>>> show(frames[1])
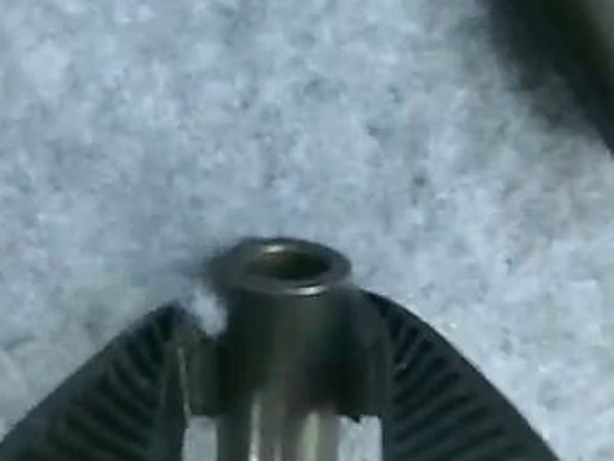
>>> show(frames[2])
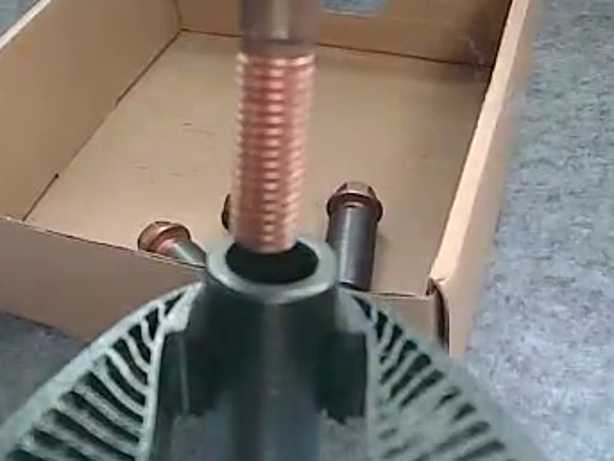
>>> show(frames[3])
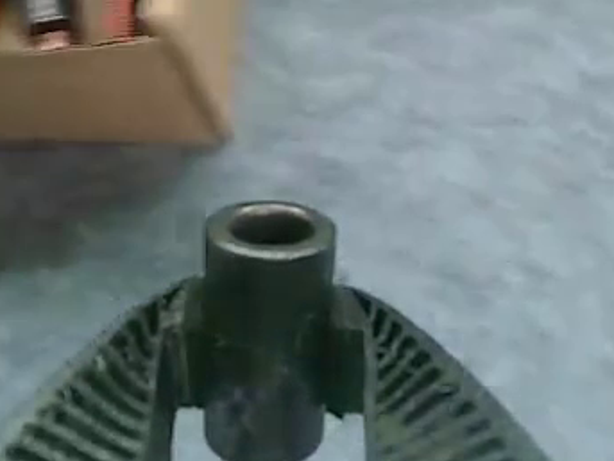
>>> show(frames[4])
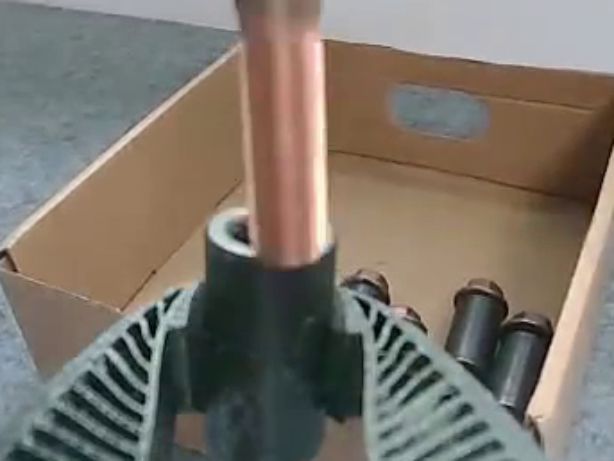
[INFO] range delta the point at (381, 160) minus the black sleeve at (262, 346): 300 mm
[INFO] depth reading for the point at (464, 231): 364 mm
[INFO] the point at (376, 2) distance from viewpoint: 511 mm
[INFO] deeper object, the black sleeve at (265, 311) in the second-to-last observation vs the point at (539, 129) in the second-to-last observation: The point at (539, 129) in the second-to-last observation
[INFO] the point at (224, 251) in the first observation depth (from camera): 137 mm
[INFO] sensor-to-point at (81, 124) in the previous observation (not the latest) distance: 230 mm
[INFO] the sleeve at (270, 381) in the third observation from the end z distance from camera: 114 mm
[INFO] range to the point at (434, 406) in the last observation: 99 mm
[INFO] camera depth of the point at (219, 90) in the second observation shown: 384 mm
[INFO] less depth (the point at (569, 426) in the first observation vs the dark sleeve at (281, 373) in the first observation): The dark sleeve at (281, 373) in the first observation
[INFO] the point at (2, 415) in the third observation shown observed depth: 222 mm
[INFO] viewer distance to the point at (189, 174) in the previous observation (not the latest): 235 mm
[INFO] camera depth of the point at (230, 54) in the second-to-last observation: 234 mm
